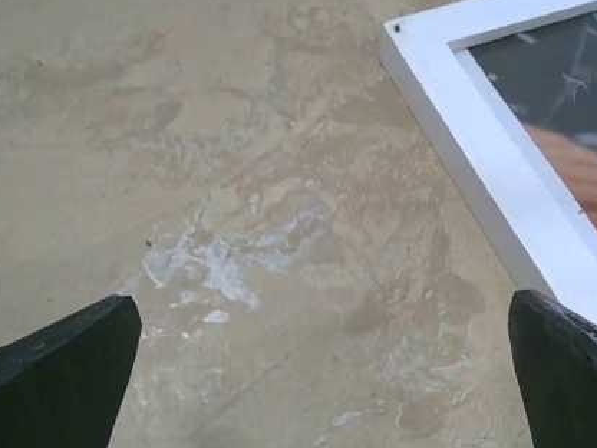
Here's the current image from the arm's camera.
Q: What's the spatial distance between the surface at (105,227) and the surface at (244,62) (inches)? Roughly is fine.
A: Looks like 4 in.
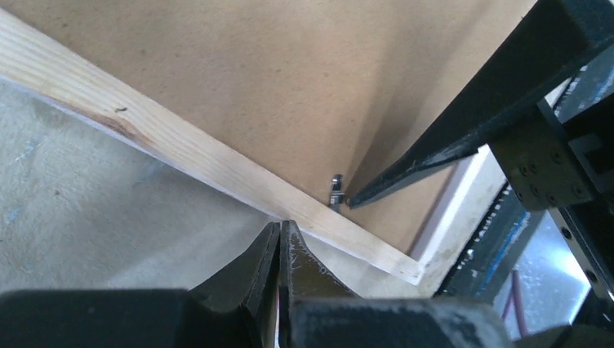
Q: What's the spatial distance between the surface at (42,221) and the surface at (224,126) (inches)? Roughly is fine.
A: Looks like 3 in.
